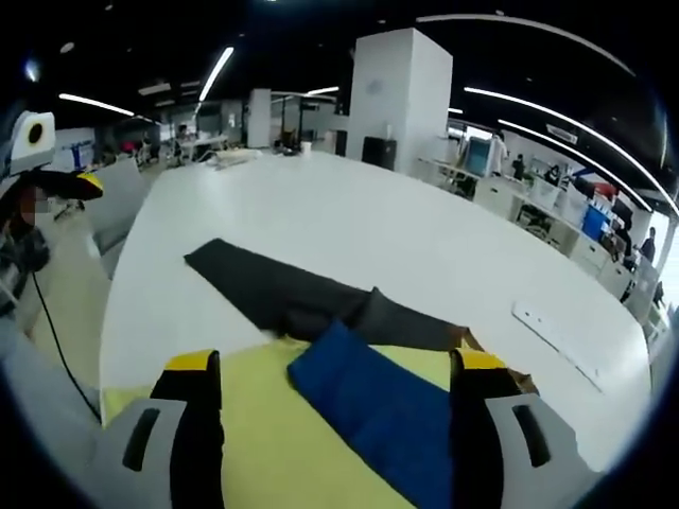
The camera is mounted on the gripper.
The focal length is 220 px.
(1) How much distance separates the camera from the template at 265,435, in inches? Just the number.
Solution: 5.5
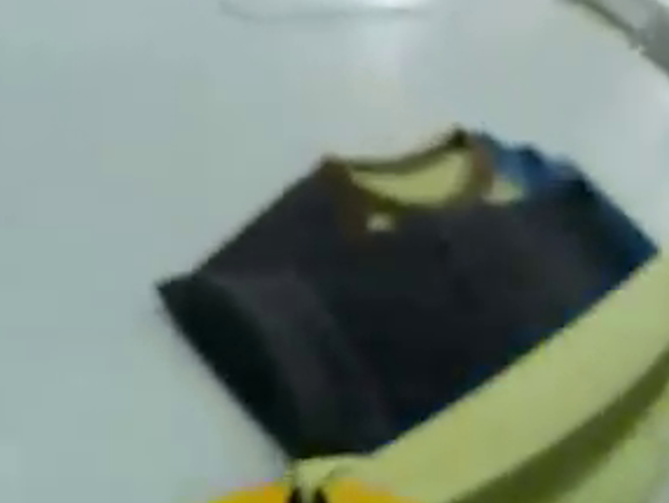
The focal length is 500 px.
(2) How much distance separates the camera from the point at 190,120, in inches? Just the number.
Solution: 13.0
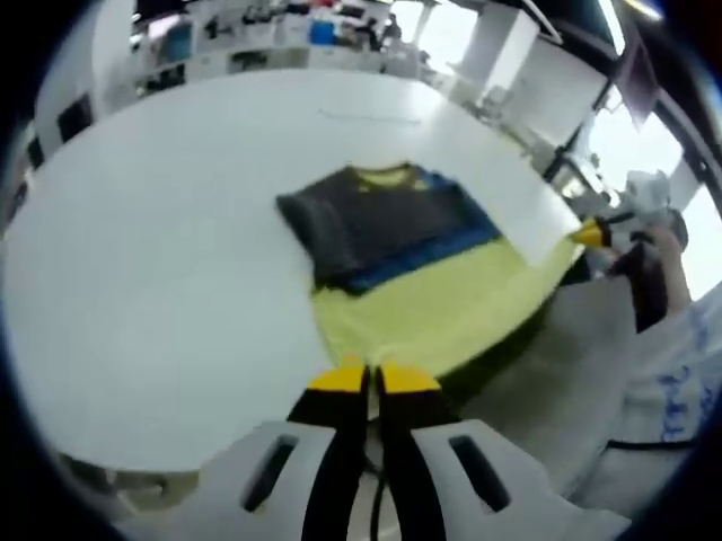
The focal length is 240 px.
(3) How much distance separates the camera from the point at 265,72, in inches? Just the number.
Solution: 26.4
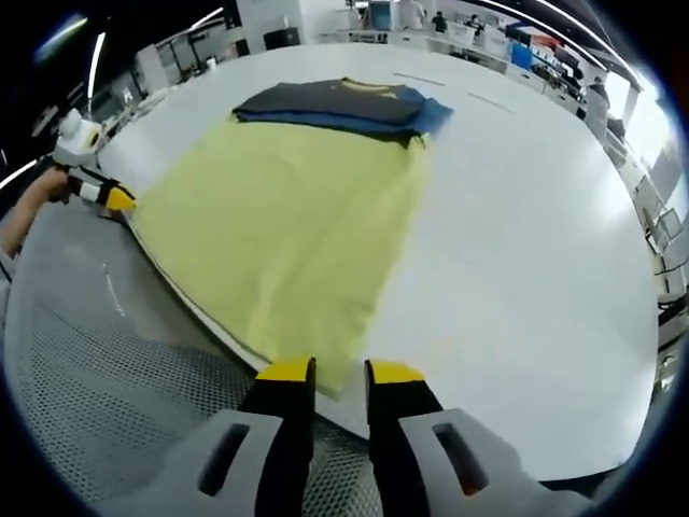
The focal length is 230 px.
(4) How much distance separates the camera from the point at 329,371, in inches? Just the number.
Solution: 4.7
